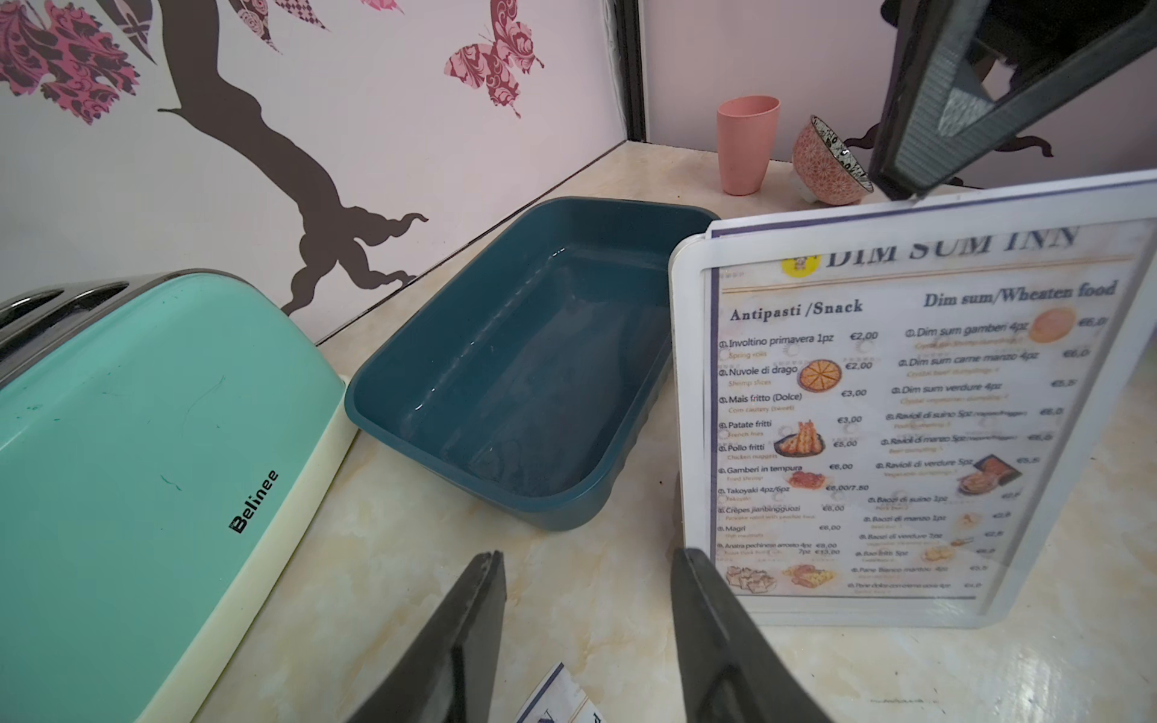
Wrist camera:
Q: The white menu holder — depth?
A. 6.0 inches
B. 18.6 inches
C. 10.6 inches
D. 3.4 inches
A: A
Q: Can you estimate how wide the pink cup at column 745, row 118 actually is?
A. 5.0 inches
B. 2.9 inches
A: B
Q: From this vantage point, how far off is the mint toaster?
A. 16.9 inches
B. 48.4 inches
C. 28.6 inches
D. 10.0 inches
A: D
